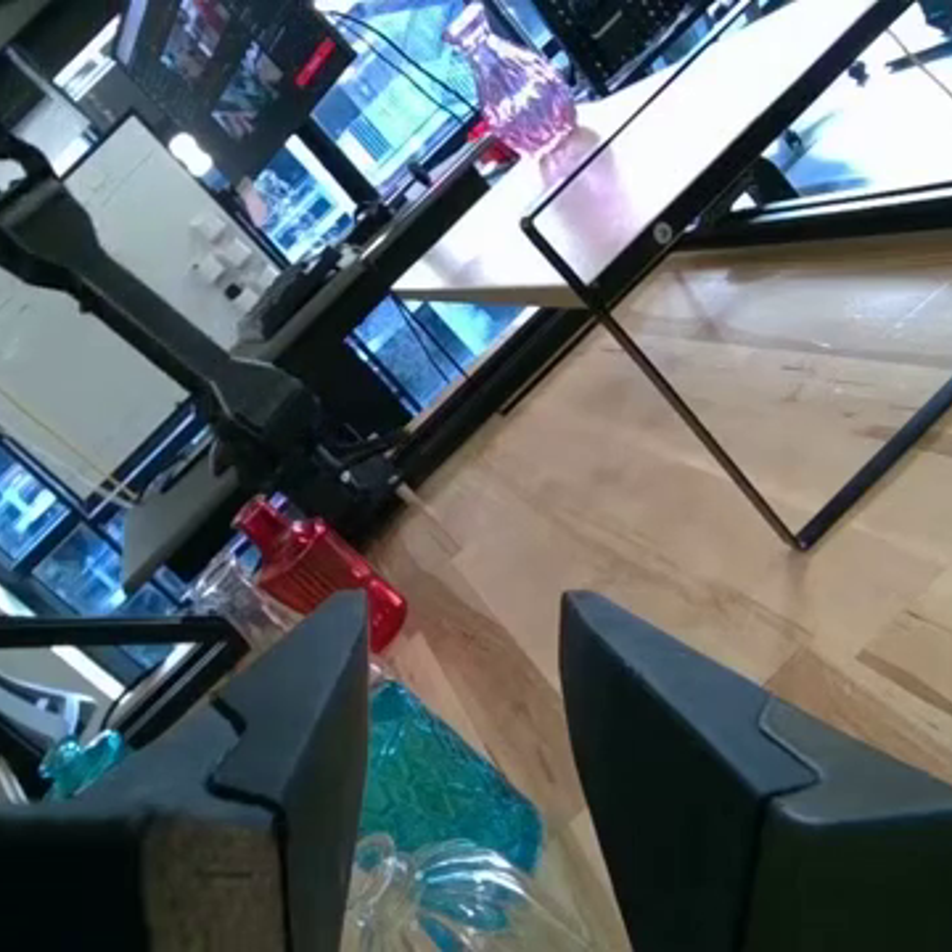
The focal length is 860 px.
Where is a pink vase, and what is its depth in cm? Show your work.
Pixel: (527, 107)
Edges: (482, 105), (535, 53)
Span in pixels = √((535 − 482)² + (105 − 53)²) = 74 px
Real span ≈ 5.0 cm
Distance from the camera = focal length × real span ÷ span in pixels = 860 × 5.0 ÷ 74 = 58.1 cm
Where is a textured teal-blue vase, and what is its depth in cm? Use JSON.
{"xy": [440, 797], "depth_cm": 32.3}
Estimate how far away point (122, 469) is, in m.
3.443
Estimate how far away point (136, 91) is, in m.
1.584
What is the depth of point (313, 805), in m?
0.062
